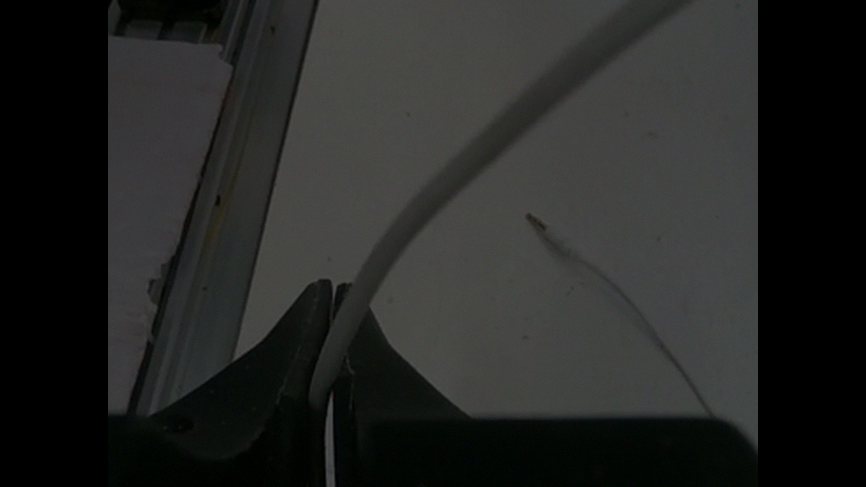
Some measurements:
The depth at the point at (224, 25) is 429 millimeters.
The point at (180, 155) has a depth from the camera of 373 millimeters.
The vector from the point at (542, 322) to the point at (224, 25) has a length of 274 millimeters.
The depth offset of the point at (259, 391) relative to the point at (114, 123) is -295 millimeters.
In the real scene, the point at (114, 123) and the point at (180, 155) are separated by 50 millimeters, point to point.
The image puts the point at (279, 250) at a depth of 347 millimeters.
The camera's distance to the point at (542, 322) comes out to 335 millimeters.
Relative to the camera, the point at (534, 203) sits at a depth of 368 millimeters.
